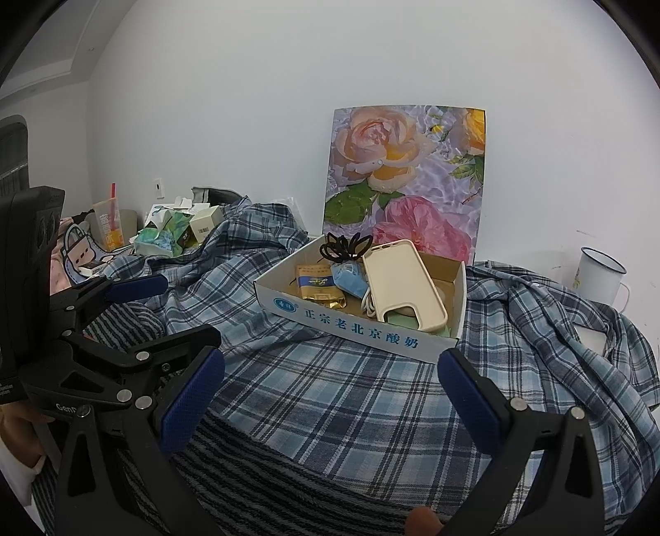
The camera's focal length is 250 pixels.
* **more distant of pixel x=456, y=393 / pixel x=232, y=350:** pixel x=232, y=350
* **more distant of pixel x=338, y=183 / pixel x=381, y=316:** pixel x=338, y=183
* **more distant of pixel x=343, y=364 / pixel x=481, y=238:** pixel x=481, y=238
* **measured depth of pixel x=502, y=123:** 0.309m
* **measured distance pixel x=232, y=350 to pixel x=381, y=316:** 0.160m
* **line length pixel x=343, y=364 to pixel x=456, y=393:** 0.166m
